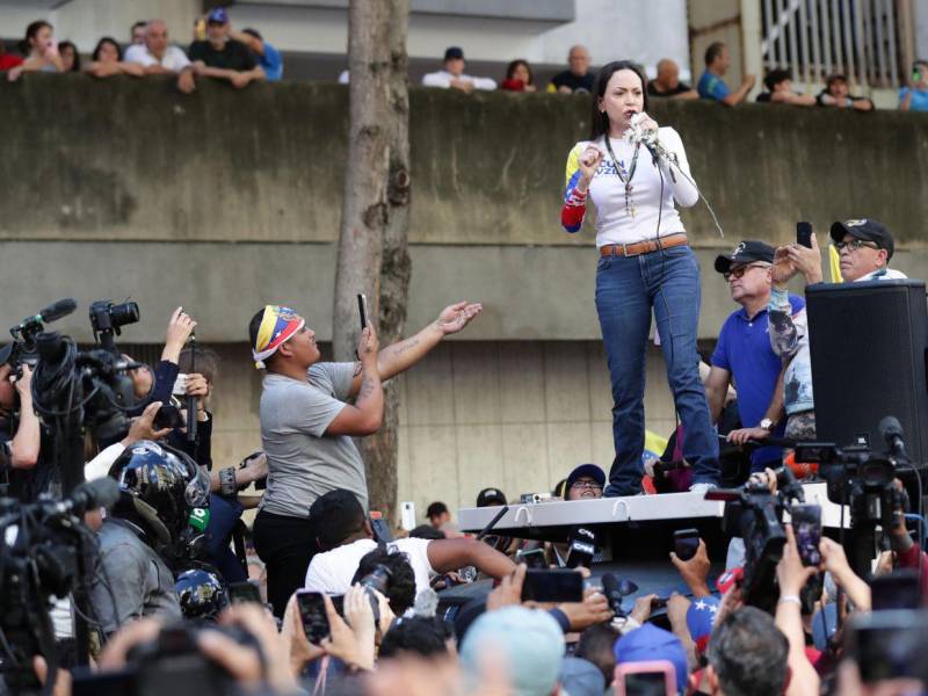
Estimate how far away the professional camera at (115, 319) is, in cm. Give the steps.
Edge pixels: (89, 318), (140, 318)
Actual size parallel to the image plane ≈ 21.8 cm
Size in the image = 140 − 89 = 51 px
Focal length ≈ 1750 px
Depth = focal length × actual size ÷ size in the image = 1750 × 21.8 ÷ 51 = 748.0 cm
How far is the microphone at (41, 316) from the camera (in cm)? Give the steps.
Edge pixels: (14, 330), (75, 301)
Actual size parallel to the image plane ≈ 27.8 cm
Size in the image = √((75 − 14)² + (330 − 301)²) = 68 px
Depth = focal length × actual size ÷ size in the image = 1750 × 27.8 ÷ 68 = 715.4 cm
